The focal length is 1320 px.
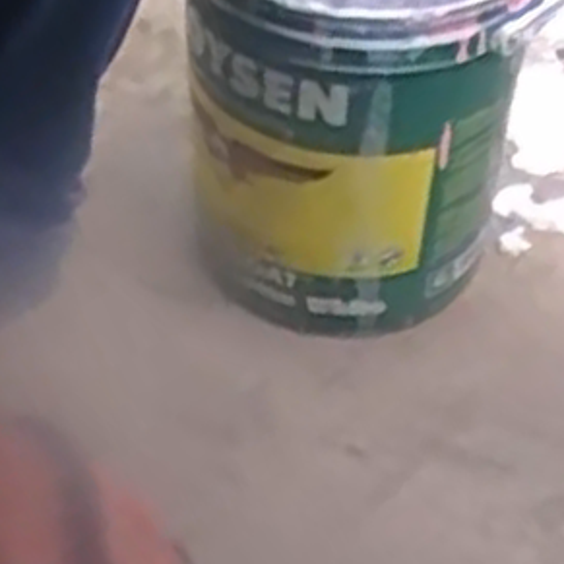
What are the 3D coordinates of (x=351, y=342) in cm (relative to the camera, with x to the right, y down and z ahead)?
(3.8, 3.3, 71.3)

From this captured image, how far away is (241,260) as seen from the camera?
0.70 meters

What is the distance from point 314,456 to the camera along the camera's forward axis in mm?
668

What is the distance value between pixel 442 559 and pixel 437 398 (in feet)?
0.32

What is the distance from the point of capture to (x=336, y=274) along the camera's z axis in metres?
0.68

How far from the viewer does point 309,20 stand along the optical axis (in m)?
0.57

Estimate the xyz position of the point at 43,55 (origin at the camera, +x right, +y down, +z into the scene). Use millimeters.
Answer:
(-77, -73, 435)

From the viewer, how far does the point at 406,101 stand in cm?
59.7

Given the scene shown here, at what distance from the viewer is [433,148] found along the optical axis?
0.62 metres

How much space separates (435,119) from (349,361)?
0.15 m

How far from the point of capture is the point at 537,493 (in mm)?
650

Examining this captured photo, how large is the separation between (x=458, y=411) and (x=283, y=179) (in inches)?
5.99

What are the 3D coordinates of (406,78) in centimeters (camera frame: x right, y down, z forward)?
(5.4, -8.7, 58.6)

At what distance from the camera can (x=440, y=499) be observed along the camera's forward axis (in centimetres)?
64.8

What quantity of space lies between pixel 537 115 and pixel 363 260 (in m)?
0.23

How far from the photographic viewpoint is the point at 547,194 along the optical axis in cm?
79.4
